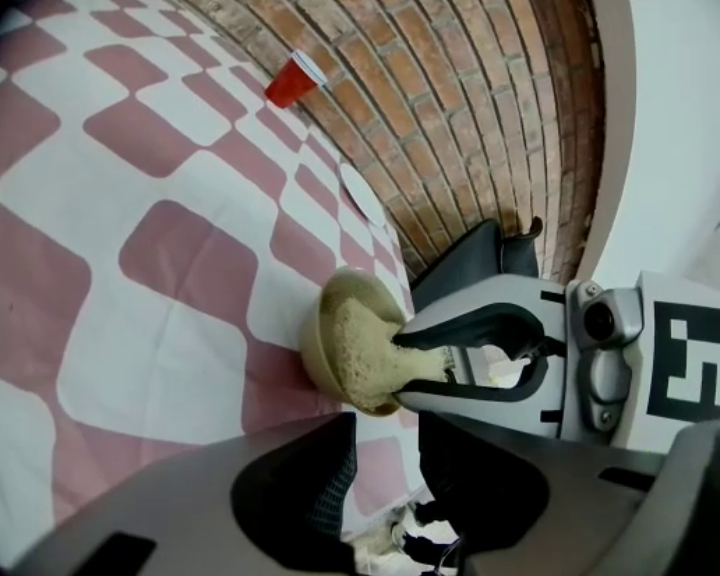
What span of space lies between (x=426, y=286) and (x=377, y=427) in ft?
1.504

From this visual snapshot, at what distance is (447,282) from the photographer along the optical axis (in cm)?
60.0

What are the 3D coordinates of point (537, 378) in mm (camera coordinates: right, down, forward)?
(96, 48, 84)

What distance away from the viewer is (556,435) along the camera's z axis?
2.59 inches

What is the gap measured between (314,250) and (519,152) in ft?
2.029

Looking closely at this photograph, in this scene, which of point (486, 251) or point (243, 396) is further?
point (486, 251)

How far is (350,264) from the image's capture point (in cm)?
29.3

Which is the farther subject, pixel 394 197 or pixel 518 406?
pixel 394 197

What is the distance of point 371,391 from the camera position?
0.112 metres

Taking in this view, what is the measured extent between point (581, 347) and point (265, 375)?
192 millimetres

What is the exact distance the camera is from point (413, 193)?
56.0cm

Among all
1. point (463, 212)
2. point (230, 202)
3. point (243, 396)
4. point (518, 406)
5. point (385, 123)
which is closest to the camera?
point (518, 406)

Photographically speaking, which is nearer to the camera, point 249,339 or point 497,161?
point 249,339

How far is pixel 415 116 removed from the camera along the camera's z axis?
15.84 inches

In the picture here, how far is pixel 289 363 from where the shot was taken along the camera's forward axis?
0.149 metres

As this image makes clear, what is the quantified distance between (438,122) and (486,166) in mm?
188

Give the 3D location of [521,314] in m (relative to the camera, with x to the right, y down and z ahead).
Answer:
(0.095, 0.014, 0.103)

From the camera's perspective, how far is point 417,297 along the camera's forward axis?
60.7 centimetres

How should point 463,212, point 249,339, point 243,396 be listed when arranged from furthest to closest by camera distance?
point 463,212 → point 249,339 → point 243,396

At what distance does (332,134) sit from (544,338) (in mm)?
538

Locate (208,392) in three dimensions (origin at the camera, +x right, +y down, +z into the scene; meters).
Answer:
(-0.084, 0.054, 0.097)

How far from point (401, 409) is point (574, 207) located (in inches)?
36.90

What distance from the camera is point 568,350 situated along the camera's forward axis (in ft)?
0.260
